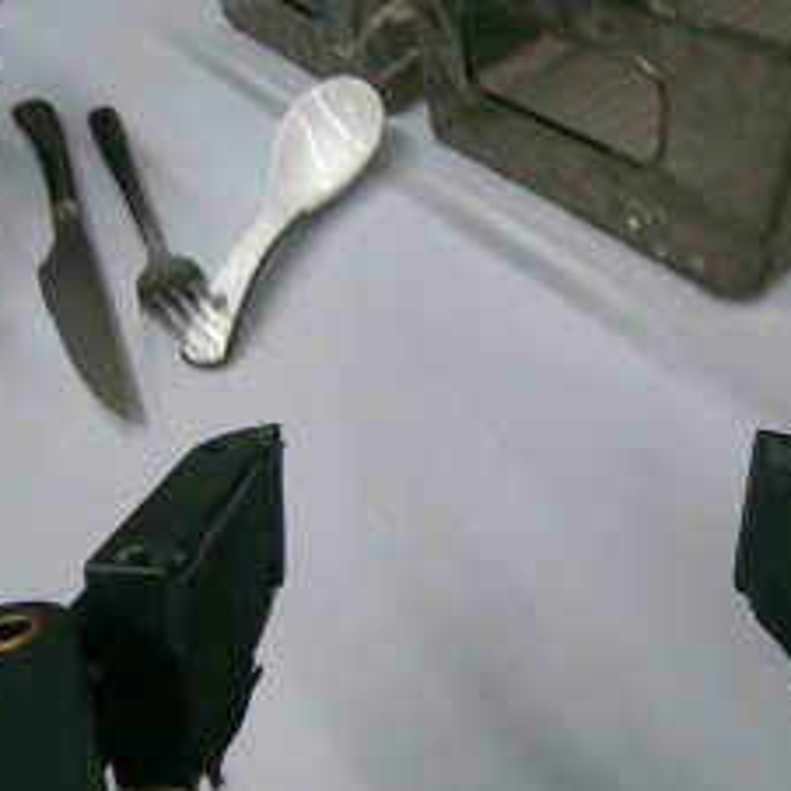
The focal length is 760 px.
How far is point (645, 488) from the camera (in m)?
0.189
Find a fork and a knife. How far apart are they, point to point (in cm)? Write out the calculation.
Fork: at (173, 281), depth ≈ 26.7 cm
Knife: at (75, 292), depth ≈ 27.1 cm
Offset in the image plane ≈ 3.7 cm
Depth offset = 27.1 - 26.7 = 0.4 cm
Total distance = √(offset in the image plane² + depth offset²) = √(3.7² + 0.4²) = 3.7 cm
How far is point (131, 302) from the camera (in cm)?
26.6
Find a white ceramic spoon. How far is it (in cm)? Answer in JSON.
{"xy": [330, 127], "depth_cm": 29.1}
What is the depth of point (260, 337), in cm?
24.4
